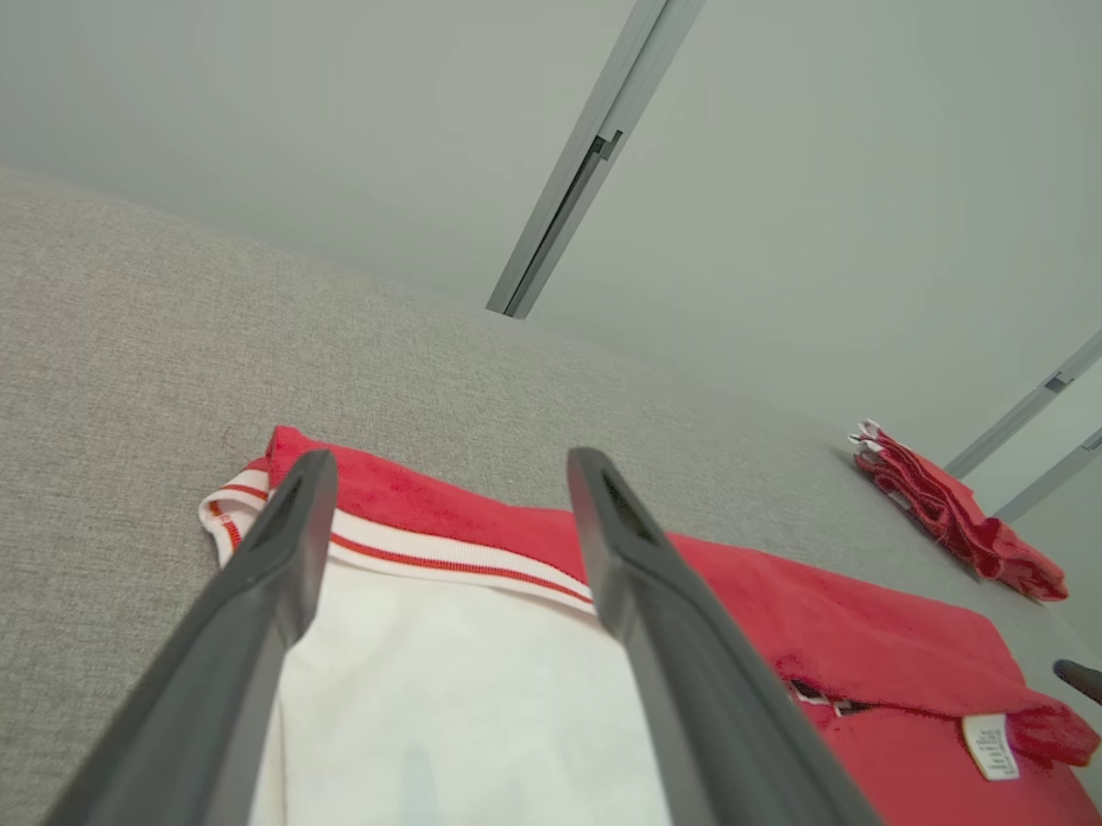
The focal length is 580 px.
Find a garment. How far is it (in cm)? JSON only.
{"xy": [975, 537], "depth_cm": 44.6}
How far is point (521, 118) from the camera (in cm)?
65.3
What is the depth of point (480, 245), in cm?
74.4
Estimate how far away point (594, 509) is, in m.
0.088
